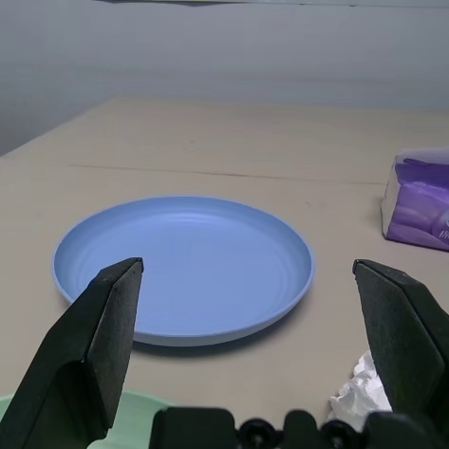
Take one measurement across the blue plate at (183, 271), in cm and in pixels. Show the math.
Actual span ≈ 17.5 cm
Endpoints: (52, 271), (313, 271)
Span in pixels = 313 - 52 = 261 px
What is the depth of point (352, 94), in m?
1.24
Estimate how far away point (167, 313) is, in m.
0.24
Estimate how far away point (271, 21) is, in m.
1.16
